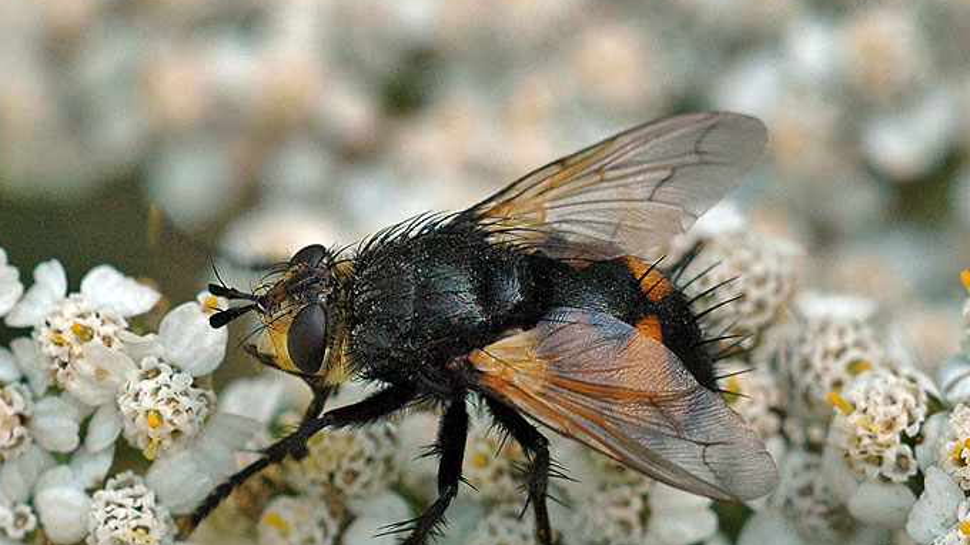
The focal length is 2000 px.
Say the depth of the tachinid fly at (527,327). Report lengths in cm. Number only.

5.6

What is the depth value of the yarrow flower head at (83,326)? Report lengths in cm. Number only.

5.7

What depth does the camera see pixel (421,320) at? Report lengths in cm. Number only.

5.7

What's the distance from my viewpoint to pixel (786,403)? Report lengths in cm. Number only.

6.2

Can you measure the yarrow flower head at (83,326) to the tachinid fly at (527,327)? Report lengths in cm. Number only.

1.3

